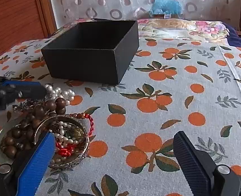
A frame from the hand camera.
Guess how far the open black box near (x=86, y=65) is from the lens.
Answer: about 24.0cm
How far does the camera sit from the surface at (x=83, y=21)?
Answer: about 142.8cm
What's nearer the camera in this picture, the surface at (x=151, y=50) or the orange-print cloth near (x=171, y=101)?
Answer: the orange-print cloth near (x=171, y=101)
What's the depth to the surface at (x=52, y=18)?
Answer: about 213.4cm
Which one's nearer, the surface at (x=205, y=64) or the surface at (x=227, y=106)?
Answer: the surface at (x=227, y=106)
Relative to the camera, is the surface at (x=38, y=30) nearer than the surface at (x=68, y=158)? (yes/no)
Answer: no
